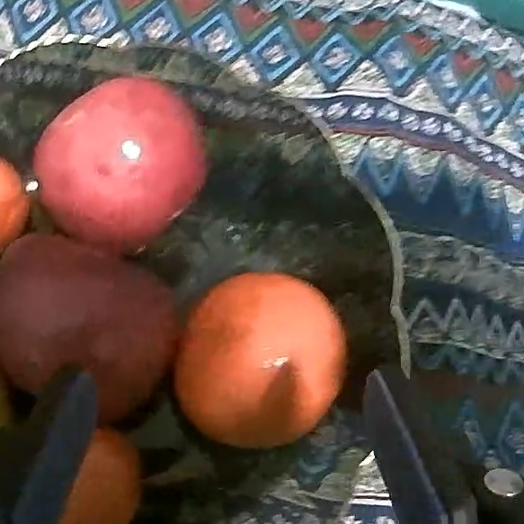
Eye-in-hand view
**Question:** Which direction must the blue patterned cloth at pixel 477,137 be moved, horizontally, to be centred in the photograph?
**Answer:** left

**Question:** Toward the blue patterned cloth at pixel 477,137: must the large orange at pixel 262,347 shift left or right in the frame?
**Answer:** right

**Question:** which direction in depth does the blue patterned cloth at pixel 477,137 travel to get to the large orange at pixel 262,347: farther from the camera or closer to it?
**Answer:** closer

